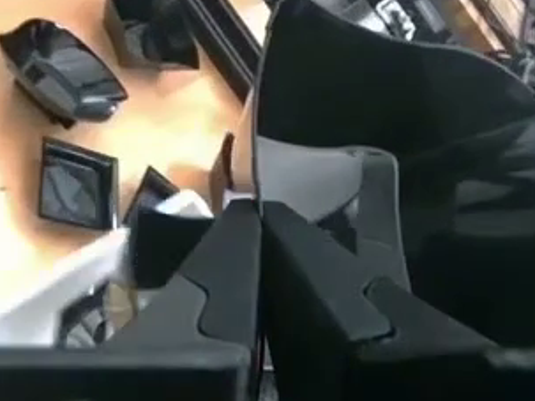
**Suppose the glossy black mini plate at column 78, row 196 gets bumped rightward in the photo. Does that move it toward the centre?**
yes

**To slide the glossy black mini plate at column 78, row 196 away from the centre of the photo, which side of it should I push, right or left?**
right

